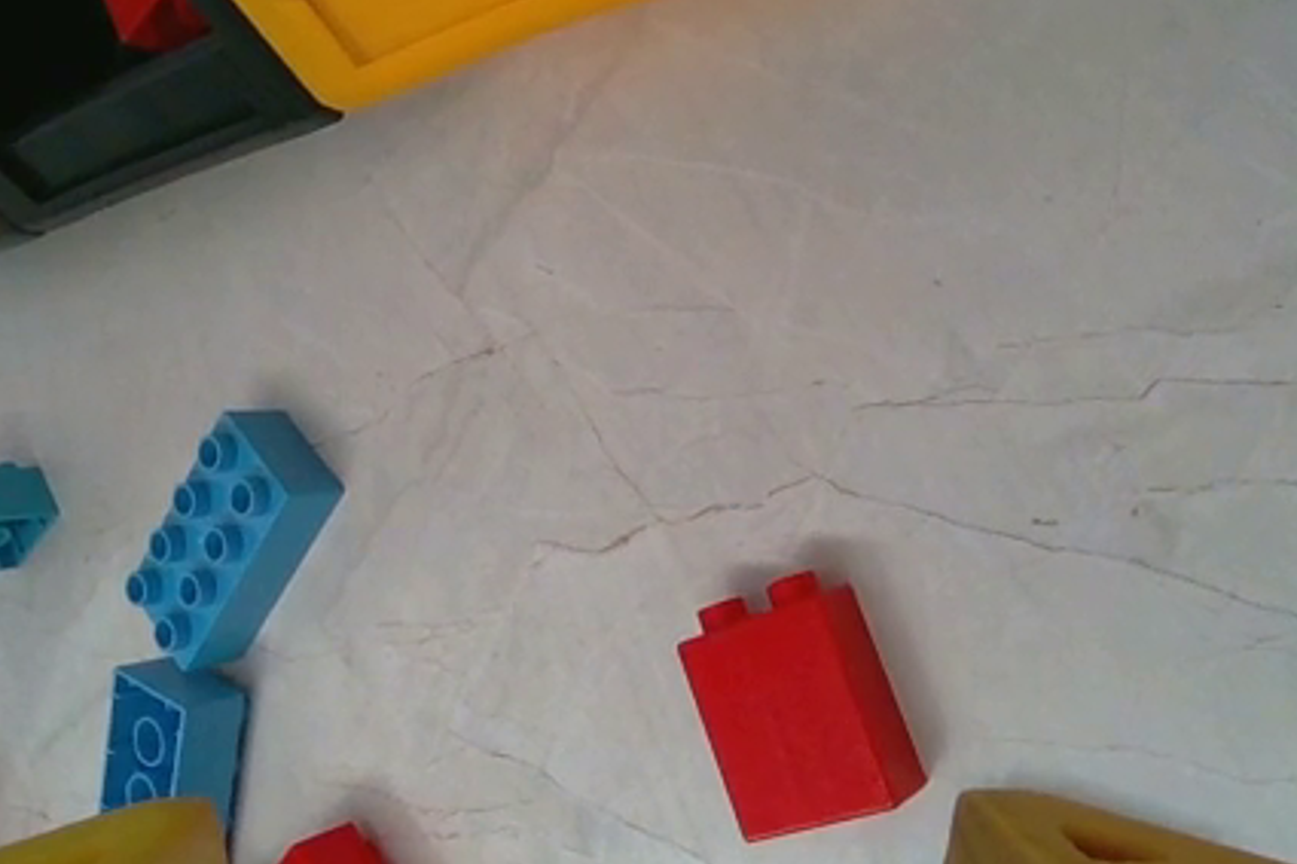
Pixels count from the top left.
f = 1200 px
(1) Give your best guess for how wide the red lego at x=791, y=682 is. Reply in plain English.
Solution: Side to side, the width of the red lego at x=791, y=682 is about 0.035 metres.
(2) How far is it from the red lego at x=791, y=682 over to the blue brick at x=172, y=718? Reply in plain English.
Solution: The Euclidean distance from the red lego at x=791, y=682 to the blue brick at x=172, y=718 measures 0.180 metres.
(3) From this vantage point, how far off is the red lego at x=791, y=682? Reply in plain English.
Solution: The red lego at x=791, y=682 appears at a camera distance of 0.213 metres.
